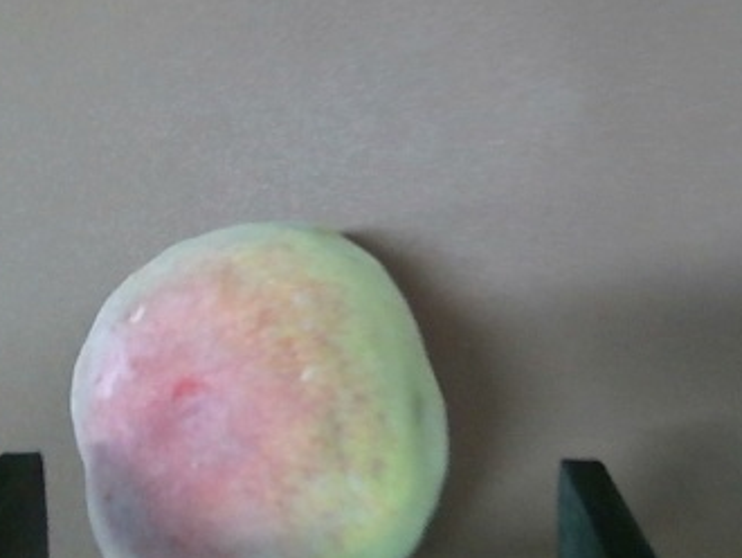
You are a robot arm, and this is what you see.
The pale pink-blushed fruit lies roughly 2.5 centimetres from the fingertips.
